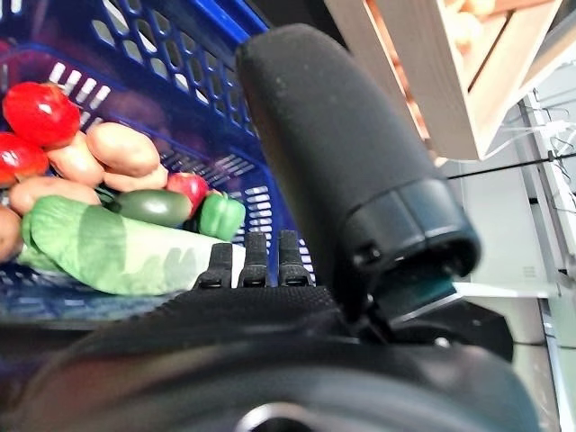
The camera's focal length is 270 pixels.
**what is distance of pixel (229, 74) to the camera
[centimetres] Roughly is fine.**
31

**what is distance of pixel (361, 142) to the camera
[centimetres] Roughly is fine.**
6

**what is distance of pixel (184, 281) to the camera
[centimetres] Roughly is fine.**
35

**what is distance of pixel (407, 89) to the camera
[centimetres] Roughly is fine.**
37

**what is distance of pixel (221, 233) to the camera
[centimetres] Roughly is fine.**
45

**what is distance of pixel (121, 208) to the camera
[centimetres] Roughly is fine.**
37

